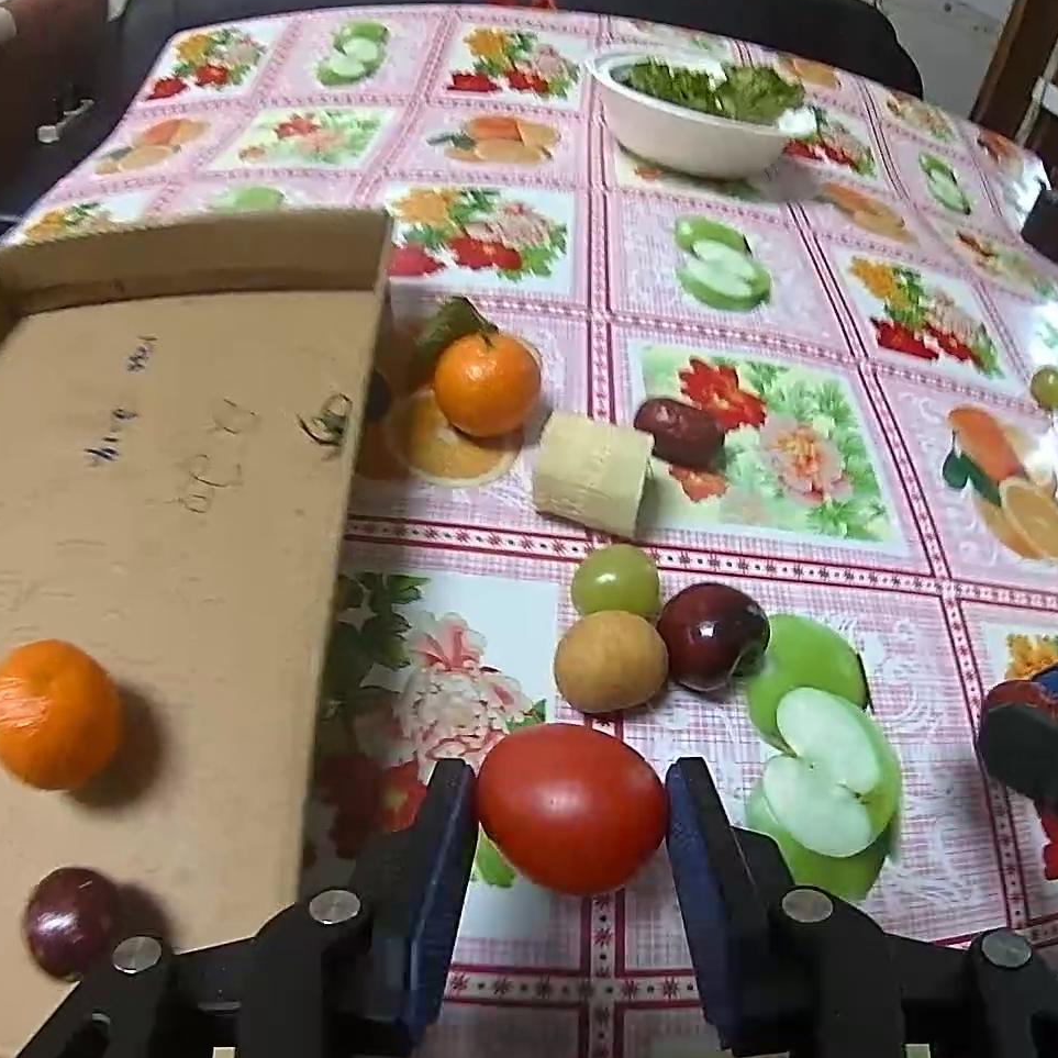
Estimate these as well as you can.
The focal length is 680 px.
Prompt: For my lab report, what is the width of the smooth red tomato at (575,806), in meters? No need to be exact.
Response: 0.03 m

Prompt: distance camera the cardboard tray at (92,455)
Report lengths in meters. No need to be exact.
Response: 0.19 m

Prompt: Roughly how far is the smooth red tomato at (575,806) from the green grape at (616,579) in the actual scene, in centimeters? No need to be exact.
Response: 8 cm

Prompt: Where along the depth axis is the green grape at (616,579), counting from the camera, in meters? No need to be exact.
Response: 0.17 m

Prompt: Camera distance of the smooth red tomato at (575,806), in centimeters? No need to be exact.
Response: 11 cm

